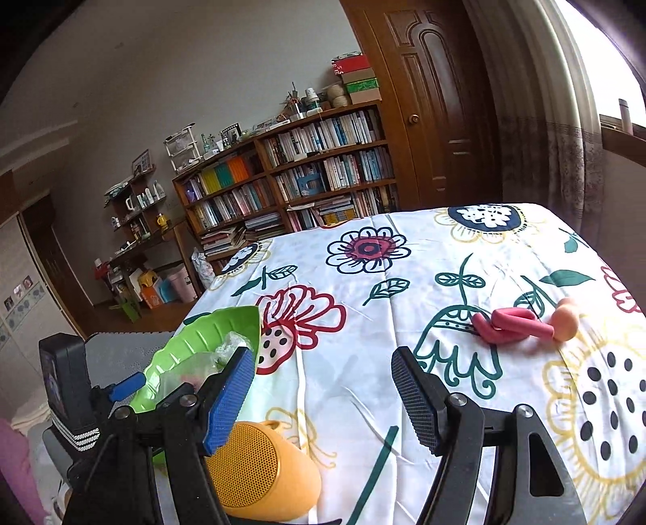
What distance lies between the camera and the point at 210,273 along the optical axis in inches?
78.54

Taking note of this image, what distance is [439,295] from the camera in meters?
0.287

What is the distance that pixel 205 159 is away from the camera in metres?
1.504

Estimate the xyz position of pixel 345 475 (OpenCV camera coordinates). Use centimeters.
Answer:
(1.6, 15.5, 15.8)

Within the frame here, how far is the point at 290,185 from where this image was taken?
1.588 metres

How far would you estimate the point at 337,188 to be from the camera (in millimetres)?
1526

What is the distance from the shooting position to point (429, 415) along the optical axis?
0.229 ft

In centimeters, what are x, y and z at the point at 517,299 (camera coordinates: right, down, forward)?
(23.5, 1.8, 23.7)

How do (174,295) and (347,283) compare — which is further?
(174,295)

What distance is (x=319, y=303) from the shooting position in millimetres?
344

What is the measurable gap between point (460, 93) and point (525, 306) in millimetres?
1754

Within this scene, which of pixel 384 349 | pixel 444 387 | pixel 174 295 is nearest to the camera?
pixel 444 387

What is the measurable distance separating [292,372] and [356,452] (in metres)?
0.117

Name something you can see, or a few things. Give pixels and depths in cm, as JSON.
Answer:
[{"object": "yellow round speaker", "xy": [263, 476], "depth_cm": 10.6}, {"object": "pink soft toy", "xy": [513, 323], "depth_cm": 19.3}, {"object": "counter", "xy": [403, 291], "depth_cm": 31.2}, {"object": "wooden bookcase", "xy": [306, 181], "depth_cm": 155.5}]

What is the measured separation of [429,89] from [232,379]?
1871 mm

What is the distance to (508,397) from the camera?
0.160 metres

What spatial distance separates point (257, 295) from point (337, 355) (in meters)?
0.201

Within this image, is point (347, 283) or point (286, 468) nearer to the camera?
point (286, 468)
